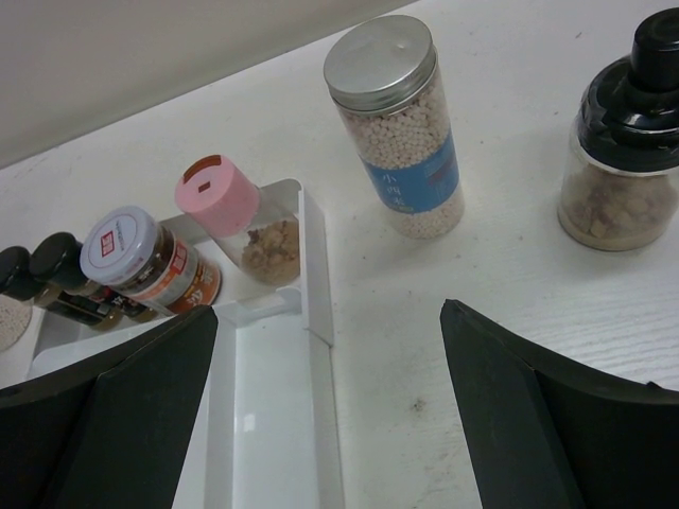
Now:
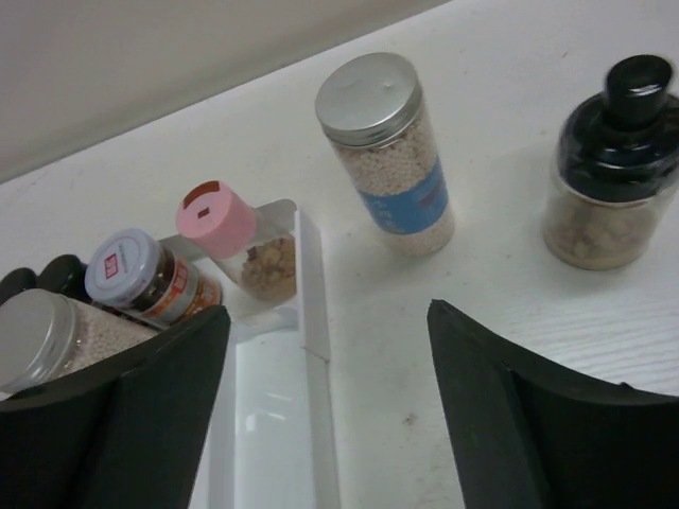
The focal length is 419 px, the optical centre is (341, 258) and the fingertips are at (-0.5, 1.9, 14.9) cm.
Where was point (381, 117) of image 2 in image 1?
[393, 79]
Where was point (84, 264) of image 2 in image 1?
[79, 243]
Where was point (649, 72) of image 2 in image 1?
out of view
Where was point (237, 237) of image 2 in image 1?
[239, 213]
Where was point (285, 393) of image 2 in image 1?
[287, 377]
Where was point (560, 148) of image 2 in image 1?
[581, 118]
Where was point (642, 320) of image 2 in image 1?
[662, 303]
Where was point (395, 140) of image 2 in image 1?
[406, 106]
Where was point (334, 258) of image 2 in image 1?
[339, 241]
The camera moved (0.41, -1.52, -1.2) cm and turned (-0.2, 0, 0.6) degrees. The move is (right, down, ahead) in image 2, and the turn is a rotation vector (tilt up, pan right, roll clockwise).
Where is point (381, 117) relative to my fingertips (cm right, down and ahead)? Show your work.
Match in image 1: (393, 79)
Lens distortion: small
Corrected for the turn = (393, 79) rotated by (0.2, 0, -0.6) degrees = (391, 77)
Parallax in y = 77 - 117 = -40 px
Pixels from centre = 77 - 258 = -181 px
Depth = (focal length × move down - pixels from centre × move ahead) / parallax = (419 × (-1.52) - (-181) × (-1.2)) / (-40) = (-636.88 - 217.2) / (-40) = -854.08 / (-40) = 21.4 cm
Right of the camera = (x - centre x) × depth / focal length = (381 - 341) × 21.4 / 419 = 2.0 cm
Down from the camera = (y - centre y) × depth / focal length = (117 - 258) × 21.4 / 419 = -7.2 cm
Offset = (right, down, depth) - fingertips = (2.0, -7.2, 21.4) - (-0.5, 1.9, 14.9) = (2.5, -9.1, 6.5) cm
Would the fingertips close on that exact spot? no
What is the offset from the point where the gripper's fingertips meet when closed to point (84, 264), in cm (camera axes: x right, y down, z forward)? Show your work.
Match in image 1: (79, 243)
Lens distortion: small
Corrected for the turn = (79, 243) rotated by (0.2, 0, -0.6) degrees = (79, 244)
Parallax in y = 244 - 264 = -20 px
Pixels from centre = 244 - 258 = -14 px
Depth = (focal length × move down - pixels from centre × move ahead) / parallax = (419 × (-1.52) - (-14) × (-1.2)) / (-20) = (-636.88 - 16.8) / (-20) = -653.68 / (-20) = 32.7 cm
Right of the camera ≈ -20.3 cm
Down from the camera ≈ 0.5 cm
Offset = (right, down, depth) - fingertips = (-20.3, 0.5, 32.7) - (-0.5, 1.9, 14.9) = (-19.8, -1.4, 17.8) cm
Would the fingertips close on that exact spot? no
